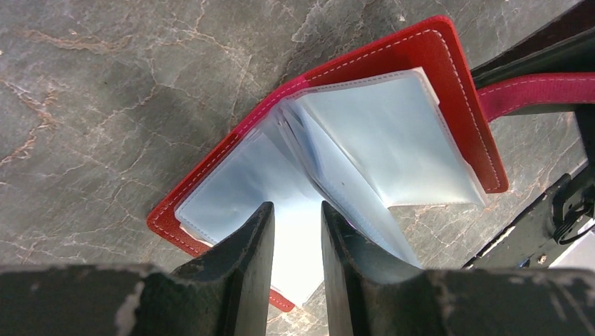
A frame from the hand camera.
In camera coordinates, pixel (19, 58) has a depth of 10.3 centimeters.
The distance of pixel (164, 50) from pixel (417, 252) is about 21.7 centimeters.
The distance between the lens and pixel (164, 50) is 11.9 centimeters.
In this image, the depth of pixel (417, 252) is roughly 23.6 centimeters.
